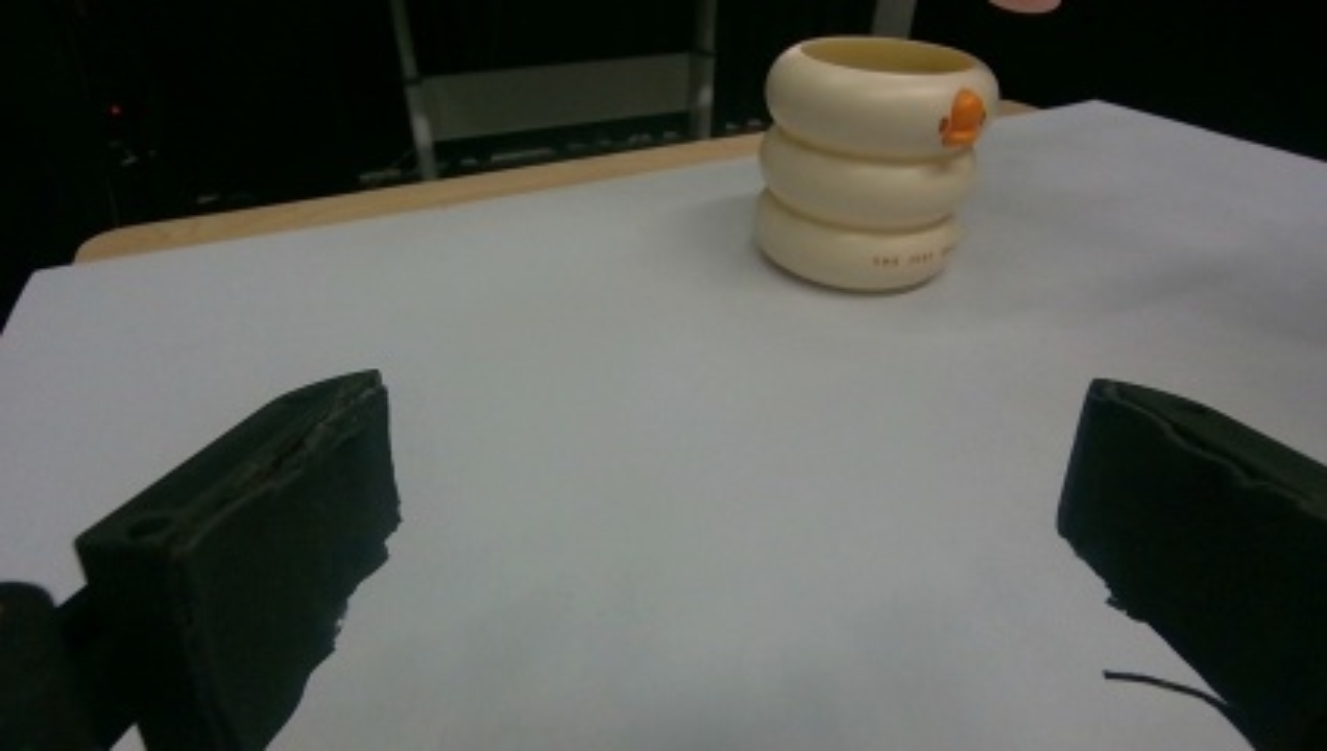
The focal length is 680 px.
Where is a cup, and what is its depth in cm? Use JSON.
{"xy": [881, 101], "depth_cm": 27.6}
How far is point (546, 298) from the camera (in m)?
0.321
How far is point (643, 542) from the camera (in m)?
0.207
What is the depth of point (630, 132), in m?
1.876
